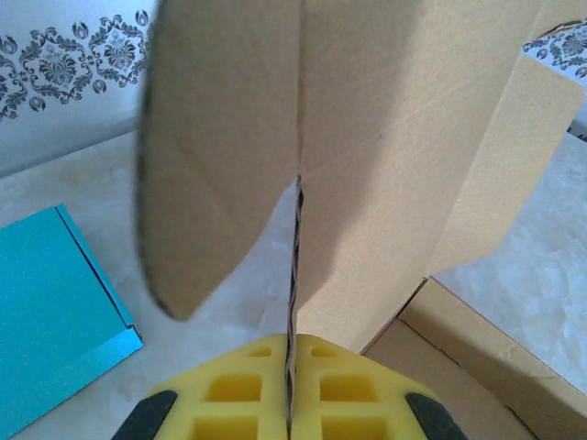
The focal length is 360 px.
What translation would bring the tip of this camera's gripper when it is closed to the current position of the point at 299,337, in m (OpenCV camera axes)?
(0.002, -0.007, -0.007)

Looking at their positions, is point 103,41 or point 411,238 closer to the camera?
point 411,238

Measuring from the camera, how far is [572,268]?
1.115 ft

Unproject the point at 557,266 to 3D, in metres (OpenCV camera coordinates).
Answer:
(0.257, 0.041, 0.339)

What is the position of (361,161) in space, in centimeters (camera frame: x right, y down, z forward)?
(2.0, -1.7, 9.8)

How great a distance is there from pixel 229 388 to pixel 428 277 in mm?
215

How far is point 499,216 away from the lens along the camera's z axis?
22.6 cm

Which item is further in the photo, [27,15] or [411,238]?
[27,15]

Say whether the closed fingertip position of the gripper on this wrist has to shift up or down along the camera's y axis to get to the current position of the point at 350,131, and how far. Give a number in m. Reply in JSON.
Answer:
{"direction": "up", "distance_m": 0.056}

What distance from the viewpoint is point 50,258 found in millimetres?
256

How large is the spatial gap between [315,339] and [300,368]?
0.65 inches

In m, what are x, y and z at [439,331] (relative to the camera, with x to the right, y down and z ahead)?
(0.113, 0.080, 0.265)

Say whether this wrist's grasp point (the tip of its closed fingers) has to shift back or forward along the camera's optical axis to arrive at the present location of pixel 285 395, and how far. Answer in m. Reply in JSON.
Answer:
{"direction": "back", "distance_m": 0.031}

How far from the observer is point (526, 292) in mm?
317

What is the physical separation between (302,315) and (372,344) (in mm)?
180

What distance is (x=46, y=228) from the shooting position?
271 mm

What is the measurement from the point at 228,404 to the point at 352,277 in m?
0.087

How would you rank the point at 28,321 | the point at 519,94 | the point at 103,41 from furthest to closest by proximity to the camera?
the point at 103,41 > the point at 28,321 > the point at 519,94

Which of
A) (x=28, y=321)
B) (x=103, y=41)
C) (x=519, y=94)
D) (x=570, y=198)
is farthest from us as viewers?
(x=570, y=198)

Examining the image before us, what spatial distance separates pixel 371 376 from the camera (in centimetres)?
7.0

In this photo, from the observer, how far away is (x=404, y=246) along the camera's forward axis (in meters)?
0.174

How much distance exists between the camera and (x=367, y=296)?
0.171 m

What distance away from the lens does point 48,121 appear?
0.358 m

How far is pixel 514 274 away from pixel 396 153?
0.935 feet

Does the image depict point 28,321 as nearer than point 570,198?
Yes

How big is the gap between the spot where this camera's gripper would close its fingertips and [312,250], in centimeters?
2.8
